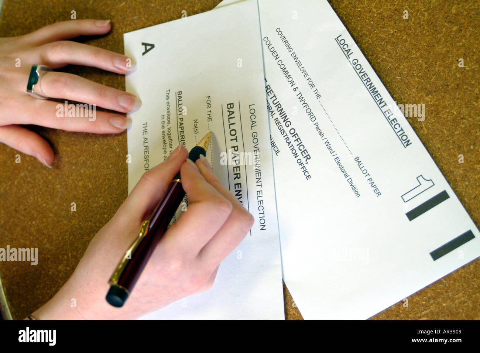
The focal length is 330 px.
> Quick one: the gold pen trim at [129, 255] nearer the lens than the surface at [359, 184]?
yes
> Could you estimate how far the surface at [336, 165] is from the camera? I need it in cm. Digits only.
25.4
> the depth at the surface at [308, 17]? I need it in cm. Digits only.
26.3
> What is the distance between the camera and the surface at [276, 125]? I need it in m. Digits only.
0.265
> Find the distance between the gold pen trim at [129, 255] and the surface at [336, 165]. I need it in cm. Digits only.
16.1
